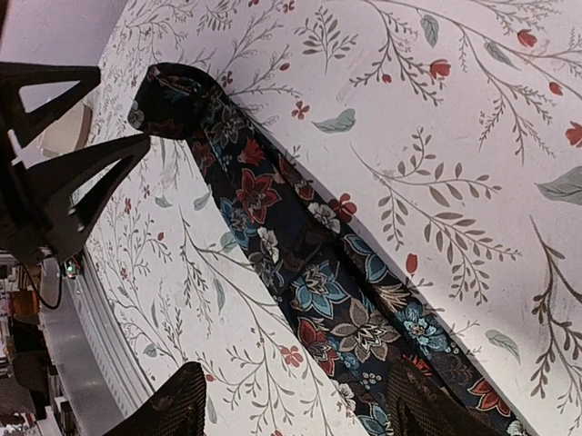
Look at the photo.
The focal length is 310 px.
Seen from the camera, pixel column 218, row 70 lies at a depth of 9.3 inches.
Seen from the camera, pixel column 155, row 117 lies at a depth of 8.1 inches.
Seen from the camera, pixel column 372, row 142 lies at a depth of 6.2 inches.
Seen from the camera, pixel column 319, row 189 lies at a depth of 6.9 inches.
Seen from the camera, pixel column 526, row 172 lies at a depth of 4.4 inches.
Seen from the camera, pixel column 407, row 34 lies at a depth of 5.8 inches.
